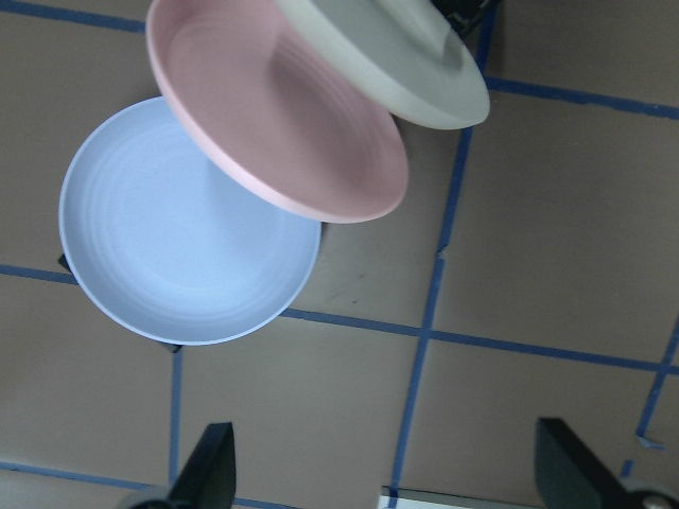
Distance of the spot at pixel 587,253 from the lens, in inches? Round it.
18 inches.
Does the spot at pixel 35,390 appear deeper in the image than the spot at pixel 570,122? (yes/no)
Yes.
is the spot at pixel 554,422 more distant from the lens than the spot at pixel 44,270
(yes/no)
No.
Work out how far the spot at pixel 430,325 is from the camera's viewpoint. Answer in inches. Round it.
19 inches.
